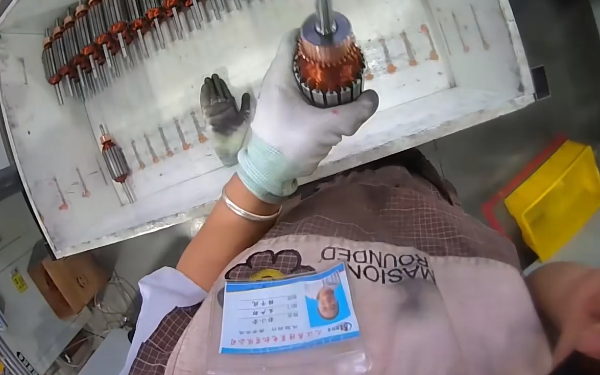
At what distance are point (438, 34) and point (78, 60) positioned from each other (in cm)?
90.9

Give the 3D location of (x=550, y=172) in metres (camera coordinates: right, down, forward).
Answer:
(1.253, -0.044, 1.216)

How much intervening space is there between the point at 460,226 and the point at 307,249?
14.1 cm

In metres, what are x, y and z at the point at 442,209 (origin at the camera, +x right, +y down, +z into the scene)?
(0.135, 0.023, 0.280)

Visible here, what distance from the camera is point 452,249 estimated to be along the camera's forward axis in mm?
237

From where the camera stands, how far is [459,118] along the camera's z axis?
39.2 centimetres

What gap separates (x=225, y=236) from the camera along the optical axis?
273 millimetres

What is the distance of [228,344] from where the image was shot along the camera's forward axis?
0.178m

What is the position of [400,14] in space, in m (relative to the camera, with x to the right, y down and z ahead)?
(0.230, -0.402, 0.626)

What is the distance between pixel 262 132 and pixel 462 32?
1.659 feet

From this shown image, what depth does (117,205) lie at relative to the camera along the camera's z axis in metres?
0.858

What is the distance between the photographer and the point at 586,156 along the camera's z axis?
1.106m

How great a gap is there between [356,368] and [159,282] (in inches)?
8.58

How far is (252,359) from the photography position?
16.7cm

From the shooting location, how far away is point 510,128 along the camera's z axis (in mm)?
1202

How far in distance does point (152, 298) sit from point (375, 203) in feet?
0.774

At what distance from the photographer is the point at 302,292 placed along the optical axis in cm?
20.1
